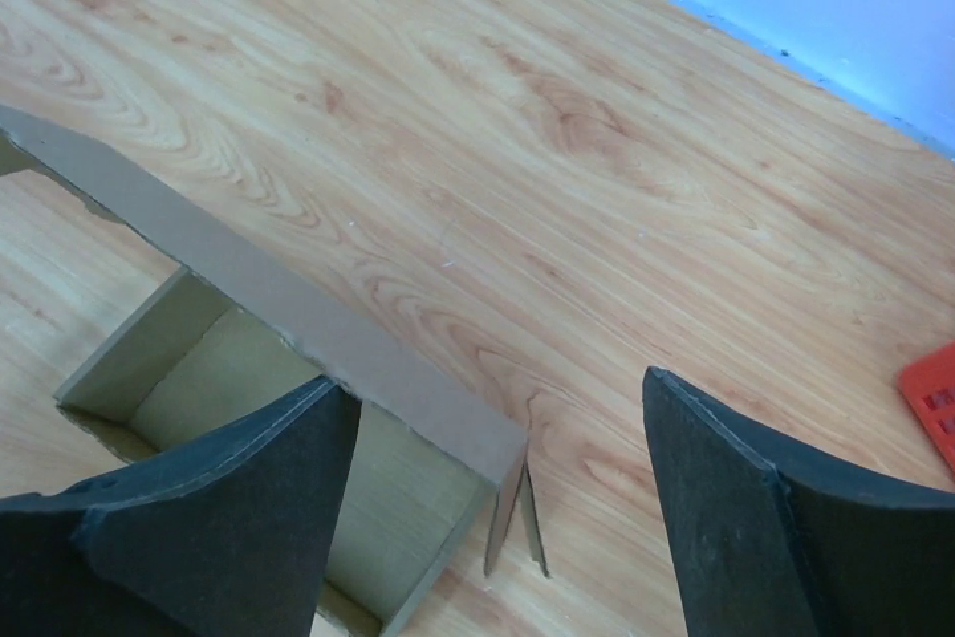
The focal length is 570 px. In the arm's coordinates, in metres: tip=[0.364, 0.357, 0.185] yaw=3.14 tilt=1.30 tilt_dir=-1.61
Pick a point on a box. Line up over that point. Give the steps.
Box: pixel (240, 331)
Going straight down, the gripper lands at: (459, 476)
Error right in the picture ≈ -0.123 m
Error up in the picture ≈ 0.076 m
Picture right, in the arm's axes = (cos(yaw), sin(yaw)) = (cos(3.14), sin(3.14)) = (-1.000, 0.002)
Picture up, in the arm's axes = (-sin(yaw), cos(yaw)) = (-0.002, -1.000)
Move = error right · picture right + error up · picture up = -0.123 · (-1.000, 0.002) + 0.076 · (-0.002, -1.000) = (0.123, -0.076) m
Goal = tip + move = (0.364, 0.357) + (0.123, -0.076) = (0.487, 0.281) m
Length of the move = √(0.123² + (-0.076)²) = 0.145 m
Lined up before moving (within 0.02 m)? 0.145 ≥ 0.02, so no
